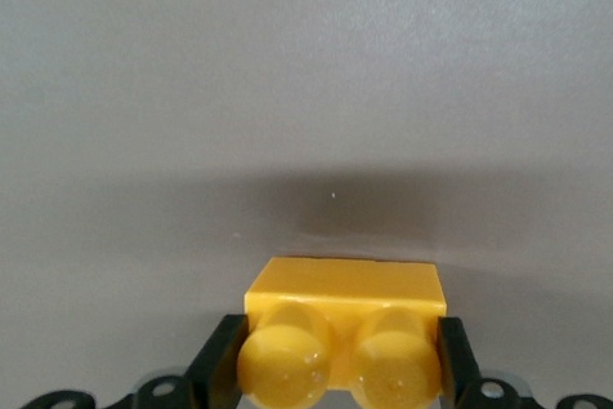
How broad is the yellow block?
(1) 2.5 cm
(2) 5.3 cm
Answer:
2
i need the depth for the yellow block
(1) 37.3 cm
(2) 58.5 cm
(3) 15.2 cm
(4) 23.8 cm
Answer:
3
